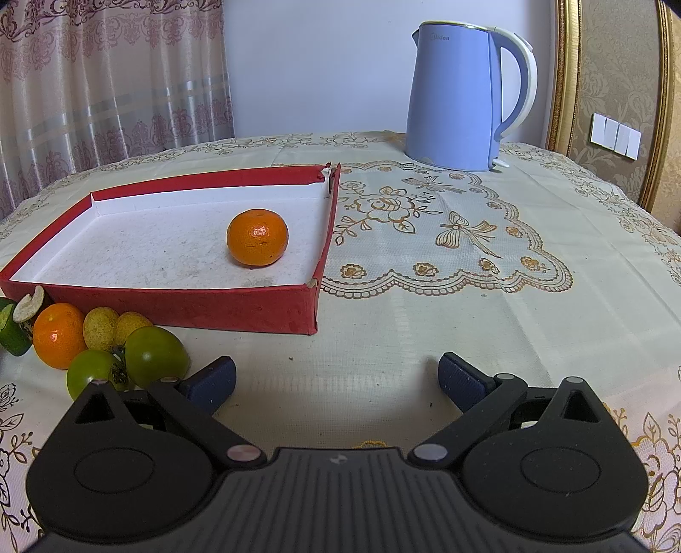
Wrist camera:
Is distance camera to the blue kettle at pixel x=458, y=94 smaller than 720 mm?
Yes.
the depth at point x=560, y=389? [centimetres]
Somewhere near 7.2 cm.
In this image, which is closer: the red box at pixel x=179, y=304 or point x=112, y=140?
the red box at pixel x=179, y=304
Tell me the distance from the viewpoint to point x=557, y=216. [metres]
Estimated at 0.301 m.
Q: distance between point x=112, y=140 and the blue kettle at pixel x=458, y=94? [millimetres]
About 1009 mm apart.
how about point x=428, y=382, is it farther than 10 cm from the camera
Yes.
